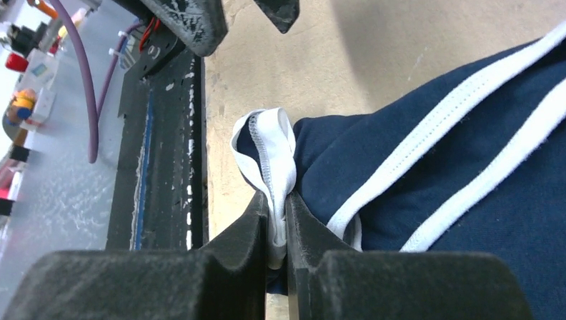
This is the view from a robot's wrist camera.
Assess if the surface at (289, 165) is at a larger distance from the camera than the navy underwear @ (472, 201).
yes

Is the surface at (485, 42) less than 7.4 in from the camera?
yes

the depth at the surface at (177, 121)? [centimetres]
26.1

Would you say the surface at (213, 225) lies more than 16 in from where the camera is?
no

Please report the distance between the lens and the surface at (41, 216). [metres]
0.410

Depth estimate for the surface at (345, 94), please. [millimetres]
158

